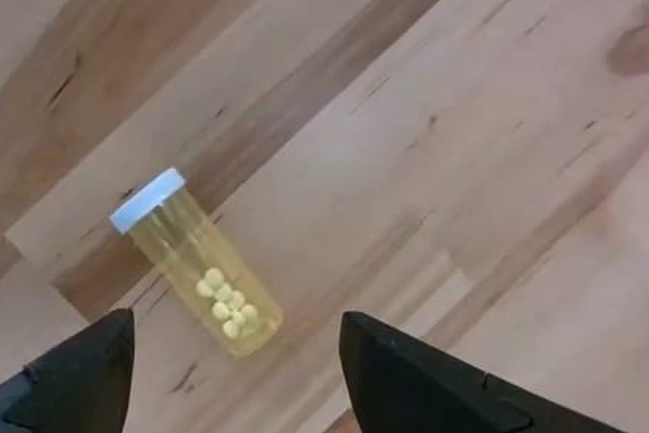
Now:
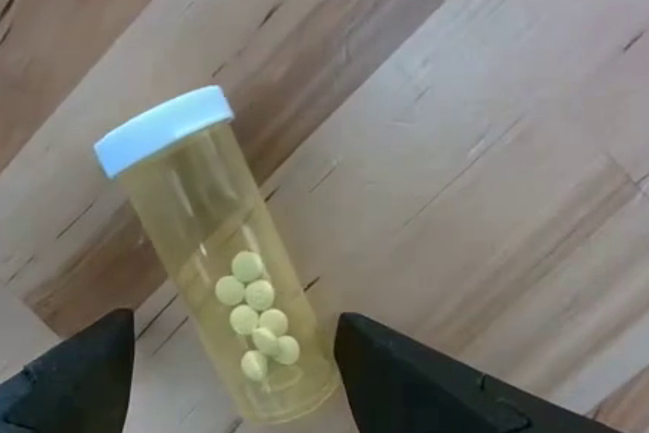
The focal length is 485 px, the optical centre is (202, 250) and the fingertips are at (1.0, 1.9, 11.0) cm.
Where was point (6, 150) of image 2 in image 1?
[46, 184]
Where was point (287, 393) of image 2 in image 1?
[248, 337]
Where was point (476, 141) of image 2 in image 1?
[336, 193]
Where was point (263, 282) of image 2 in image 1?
[225, 285]
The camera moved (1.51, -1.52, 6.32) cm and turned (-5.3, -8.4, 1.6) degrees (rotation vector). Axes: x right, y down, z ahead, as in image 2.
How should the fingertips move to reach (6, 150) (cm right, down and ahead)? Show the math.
Match in image 1: (46, 184)
Lens distortion: small
Corrected for the turn = (46, 184) rotated by (5.3, 8.4, -1.6) degrees = (117, 144)
Disparity in x = 117 - 6 = 111 px
Pixels from centre = 117 - 202 = -85 px
Depth = (focal length × move right - pixels from centre × move ahead) / disparity = (485 × 1.51 - (-85) × 6.32) / 111 = (732.35 - (-537.2)) / 111 = 1269.55 / 111 = 11.4 cm
Right of the camera = (x - centre x) × depth / focal length = (6 - 202) × 11.4 / 485 = -4.6 cm
Down from the camera = (y - centre y) × depth / focal length = (150 - 250) × 11.4 / 485 = -2.4 cm
Offset = (right, down, depth) - fingertips = (-4.6, -2.4, 11.4) - (1.0, 1.9, 11.0) = (-5.6, -4.3, 0.4) cm
Between the fingers? no
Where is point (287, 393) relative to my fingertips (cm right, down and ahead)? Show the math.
Match in image 1: (248, 337)
Lens distortion: small
Corrected for the turn = (248, 337) rotated by (5.3, 8.4, -1.6) degrees = (322, 291)
Disparity in y = 291 - 393 = -102 px
Pixels from centre = 291 - 250 = 41 px
Depth = (focal length × move down - pixels from centre × move ahead) / disparity = (485 × (-1.52) - 41 × 6.32) / (-102) = (-737.2 - 259.12) / (-102) = -996.32 / (-102) = 9.8 cm
Right of the camera = (x - centre x) × depth / focal length = (287 - 202) × 9.8 / 485 = 1.7 cm
Down from the camera = (y - centre y) × depth / focal length = (393 - 250) × 9.8 / 485 = 2.9 cm
Offset = (right, down, depth) - fingertips = (1.7, 2.9, 9.8) - (1.0, 1.9, 11.0) = (0.7, 1.0, -1.2) cm
Between the fingers? yes
